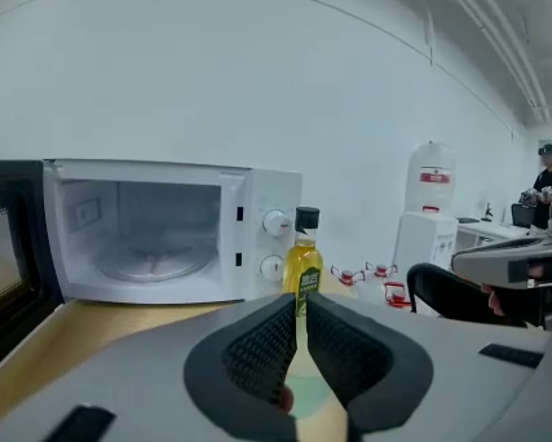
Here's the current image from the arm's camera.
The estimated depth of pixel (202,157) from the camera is 84 centimetres.
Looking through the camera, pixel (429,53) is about 97 centimetres away.
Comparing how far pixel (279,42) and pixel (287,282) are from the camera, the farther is pixel (279,42).
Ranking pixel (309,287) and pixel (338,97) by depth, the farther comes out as pixel (338,97).
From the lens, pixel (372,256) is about 121 centimetres away.
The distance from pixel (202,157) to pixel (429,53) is 194 centimetres.
